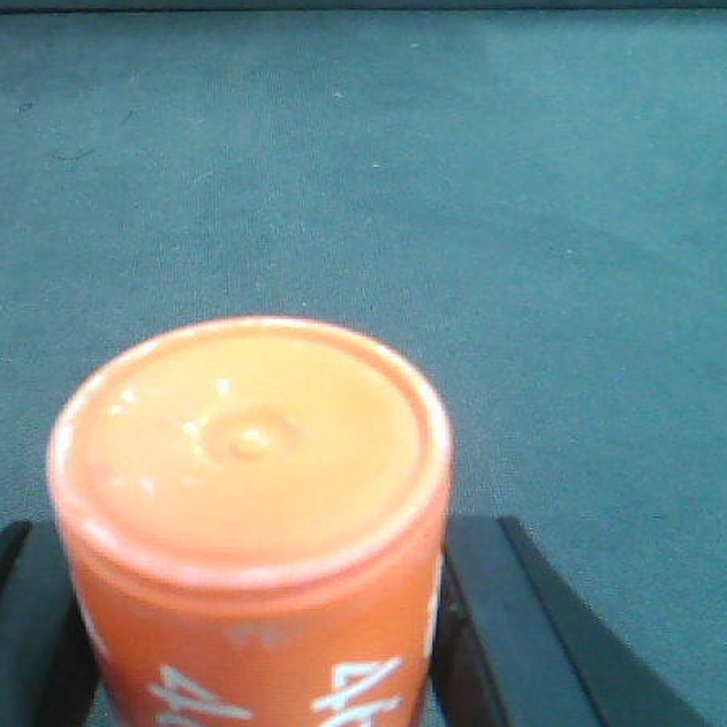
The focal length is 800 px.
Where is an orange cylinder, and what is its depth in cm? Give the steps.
Location: (250, 468)
Endpoints: (63, 542), (441, 542)
Size in the image = 441 - 63 = 378 px
True size ≈ 4.1 cm
Distance from the camera = focal length × true size / size in the image = 800 × 4.1 / 378 = 8.7 cm
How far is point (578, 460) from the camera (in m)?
0.467
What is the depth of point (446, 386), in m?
0.502
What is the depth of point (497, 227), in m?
0.611
